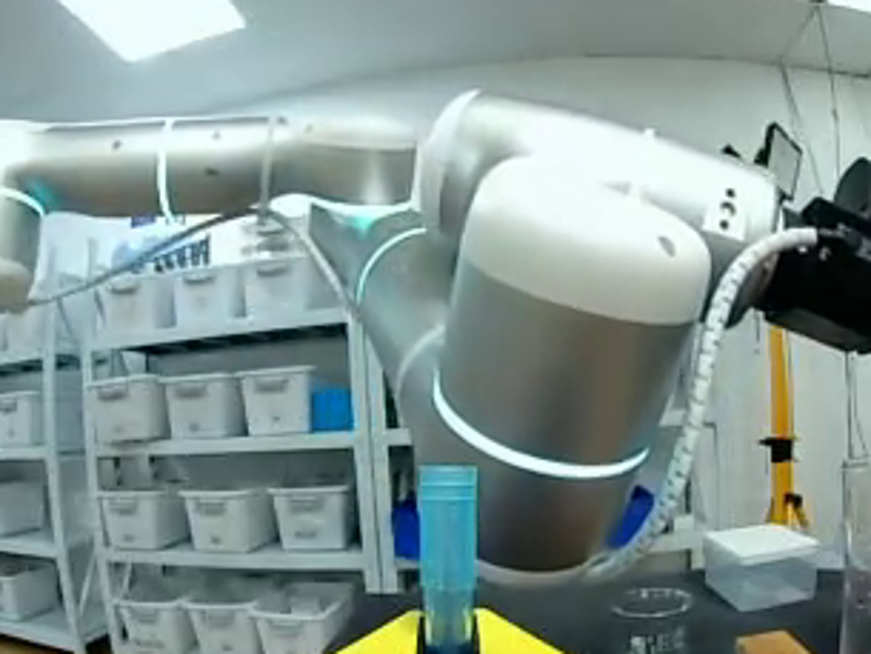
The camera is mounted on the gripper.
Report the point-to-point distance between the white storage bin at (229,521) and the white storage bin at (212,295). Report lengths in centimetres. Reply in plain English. Straight line: 84.0 cm.
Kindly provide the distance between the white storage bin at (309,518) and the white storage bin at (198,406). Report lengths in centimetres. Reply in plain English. About 57.9 cm apart.
